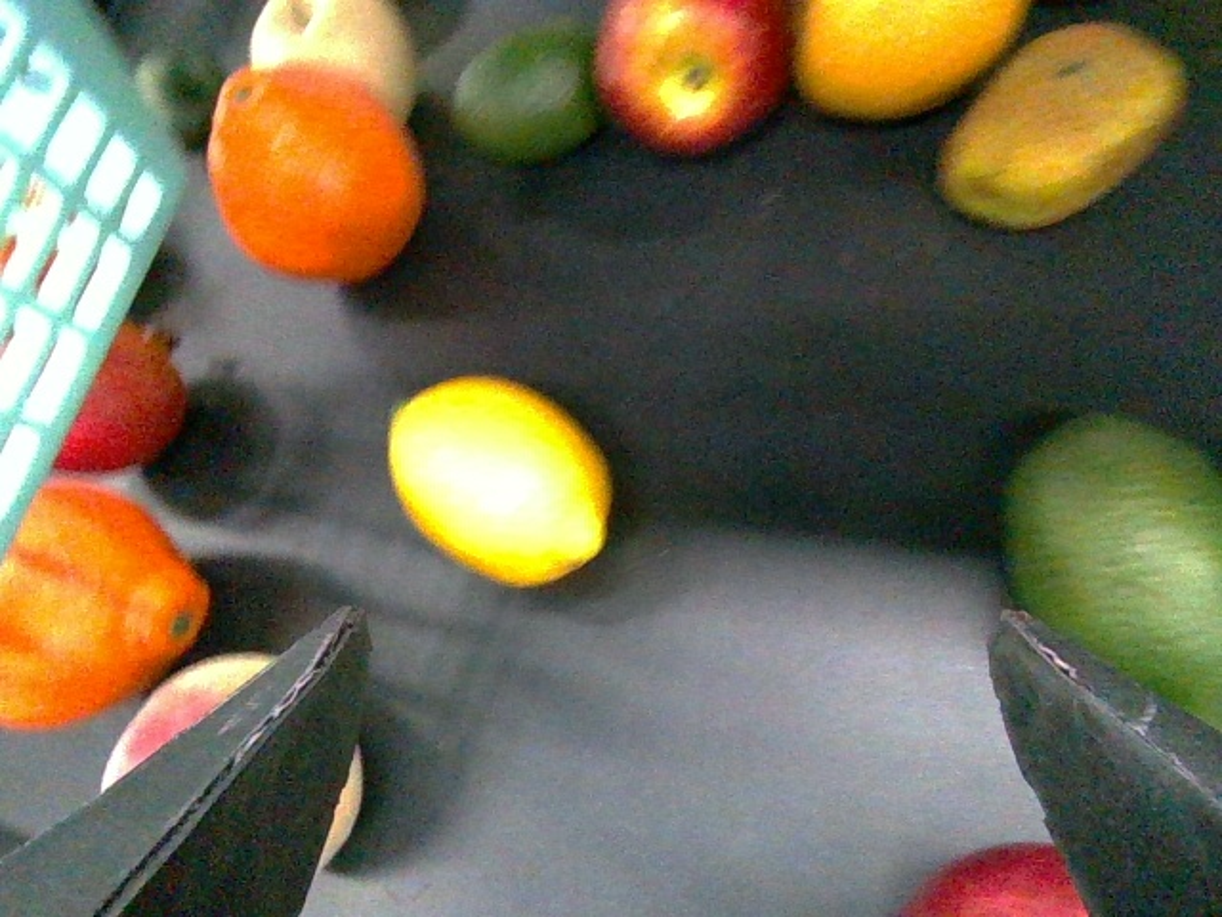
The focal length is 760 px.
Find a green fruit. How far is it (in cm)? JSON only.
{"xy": [524, 109], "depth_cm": 33.8}
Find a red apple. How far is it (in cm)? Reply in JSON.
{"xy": [690, 71], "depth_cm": 29.7}
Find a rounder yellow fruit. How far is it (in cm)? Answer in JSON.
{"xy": [499, 476], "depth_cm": 25.2}
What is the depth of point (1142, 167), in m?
0.279
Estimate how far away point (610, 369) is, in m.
0.330
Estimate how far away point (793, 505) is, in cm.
27.9
